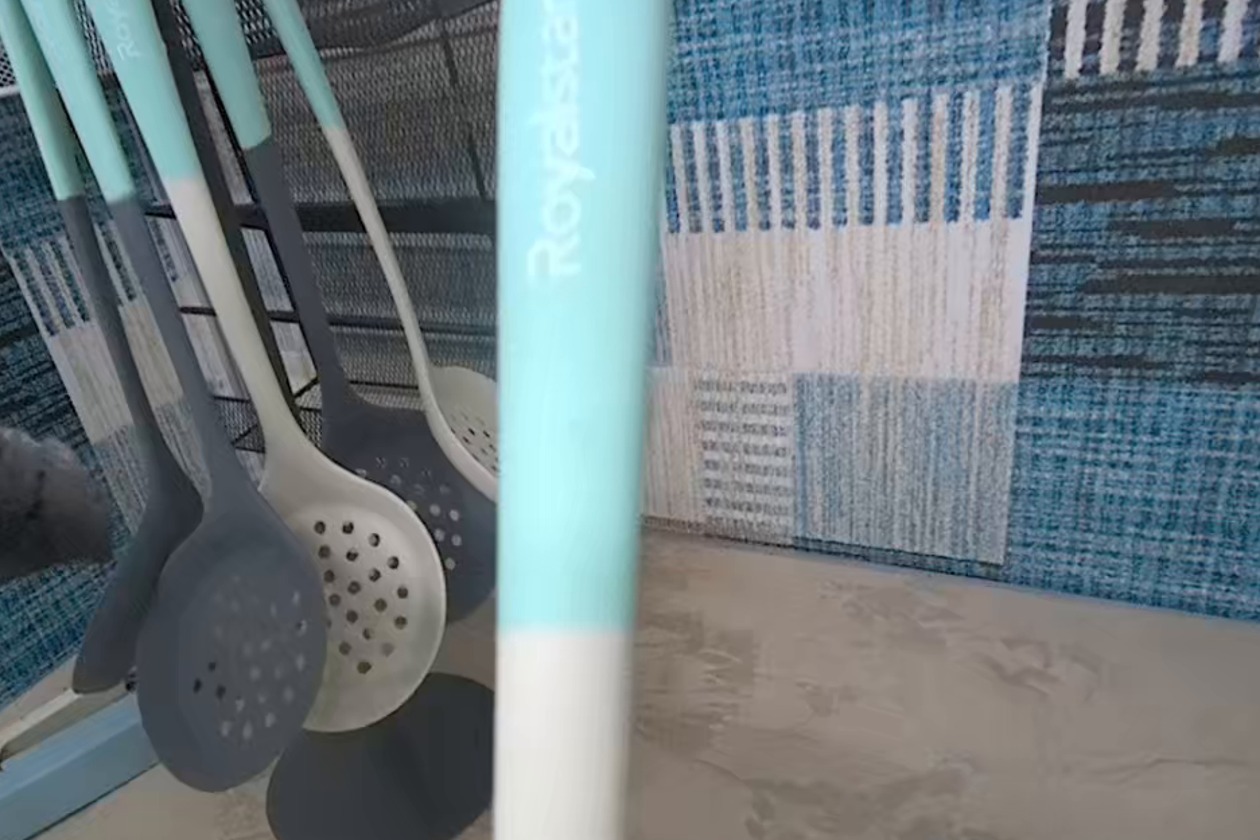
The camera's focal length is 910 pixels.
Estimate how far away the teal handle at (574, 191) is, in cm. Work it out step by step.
Physical size ≈ 1.4 cm
Opposite edges: (497, 189), (662, 195)
Size in the image = √((662 - 497)² + (195 - 189)²) = 165 px
Depth = focal length · physical size / size in the image = 910 · 1.4 / 165 = 7.7 cm
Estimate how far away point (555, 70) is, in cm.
7.5
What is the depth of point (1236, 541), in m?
0.489
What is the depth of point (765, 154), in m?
0.523
